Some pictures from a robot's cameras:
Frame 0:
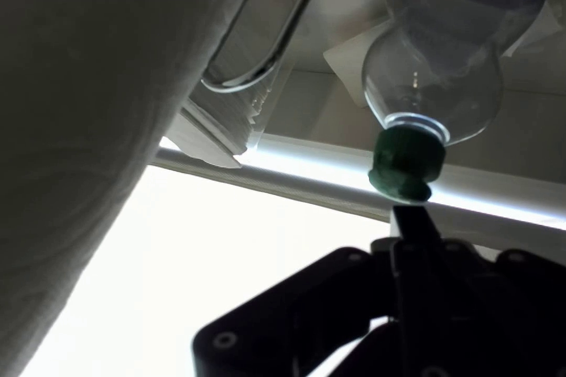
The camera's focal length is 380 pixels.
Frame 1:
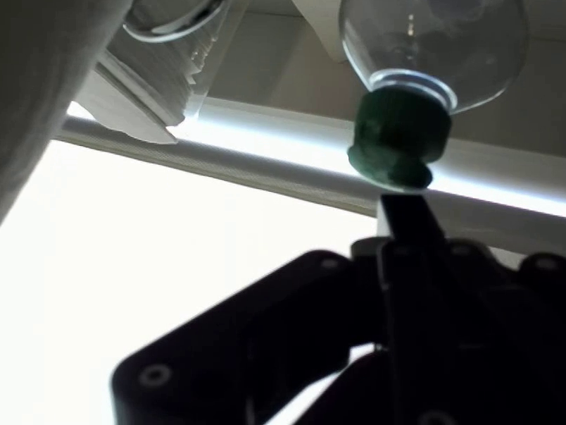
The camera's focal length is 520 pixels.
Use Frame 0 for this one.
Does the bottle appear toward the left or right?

right

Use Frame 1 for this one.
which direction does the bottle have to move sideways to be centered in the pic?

left

